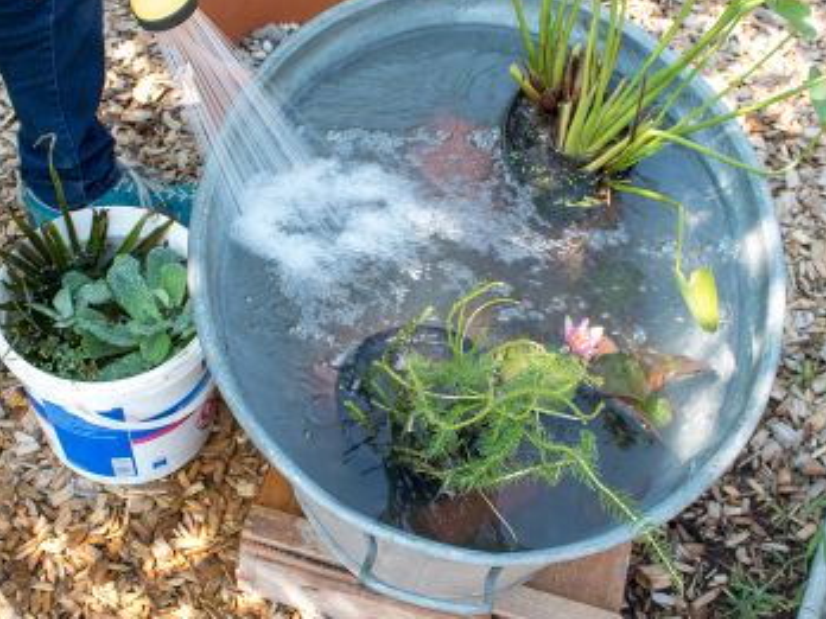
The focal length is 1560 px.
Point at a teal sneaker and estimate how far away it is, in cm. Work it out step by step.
Location: (124, 198)
Edges: (22, 202), (195, 193)
Size in pixels = √((195 - 22)² + (202 - 193)²) = 173 px
True size ≈ 25.9 cm
Depth = focal length · true size / size in pixels = 1560 · 25.9 / 173 = 233.5 cm
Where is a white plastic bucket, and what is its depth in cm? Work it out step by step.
Location: (117, 406)
Edges: (58, 224), (153, 477)
Size in pixels = √((153 - 58)² + (477 - 224)²) = 270 px
True size ≈ 34.9 cm
Depth = focal length · true size / size in pixels = 1560 · 34.9 / 270 = 201.6 cm
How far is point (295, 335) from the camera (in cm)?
186.1
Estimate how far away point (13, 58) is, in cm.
206.7
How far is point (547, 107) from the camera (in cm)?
198.6
